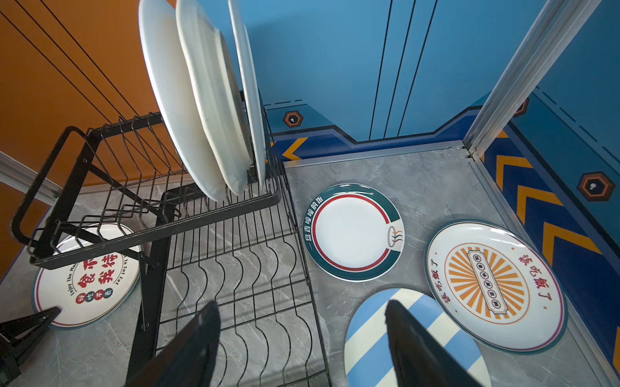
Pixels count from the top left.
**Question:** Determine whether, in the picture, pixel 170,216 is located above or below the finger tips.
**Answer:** above

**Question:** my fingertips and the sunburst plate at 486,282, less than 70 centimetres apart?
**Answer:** yes

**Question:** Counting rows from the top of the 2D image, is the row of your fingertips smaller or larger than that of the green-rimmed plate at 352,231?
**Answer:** larger

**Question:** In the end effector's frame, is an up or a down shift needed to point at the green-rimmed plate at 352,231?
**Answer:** down

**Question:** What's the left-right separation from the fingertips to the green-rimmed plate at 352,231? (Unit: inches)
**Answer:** 4.2 inches to the right

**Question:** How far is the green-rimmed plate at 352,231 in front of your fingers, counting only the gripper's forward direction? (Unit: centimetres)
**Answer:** 30.3 centimetres

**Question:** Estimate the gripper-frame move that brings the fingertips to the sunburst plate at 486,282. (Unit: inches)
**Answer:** 12.6 inches to the right / 8.6 inches down / 7.9 inches forward

